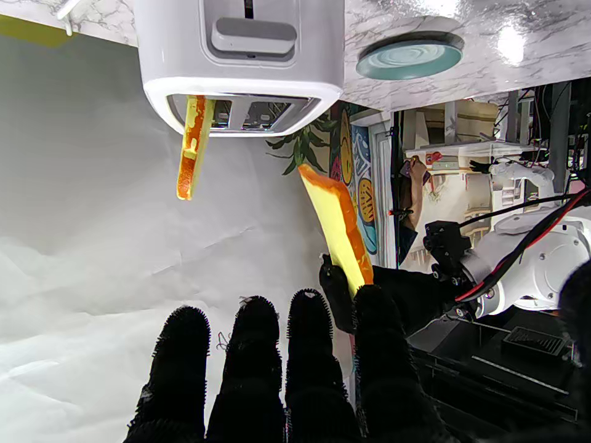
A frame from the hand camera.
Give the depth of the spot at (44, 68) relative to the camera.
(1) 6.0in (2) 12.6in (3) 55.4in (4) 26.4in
(4) 26.4in
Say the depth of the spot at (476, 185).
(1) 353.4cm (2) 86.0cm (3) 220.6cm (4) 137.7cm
(1) 353.4cm
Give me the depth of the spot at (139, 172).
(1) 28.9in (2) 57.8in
(1) 28.9in
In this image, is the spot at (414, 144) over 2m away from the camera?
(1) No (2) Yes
(2) Yes
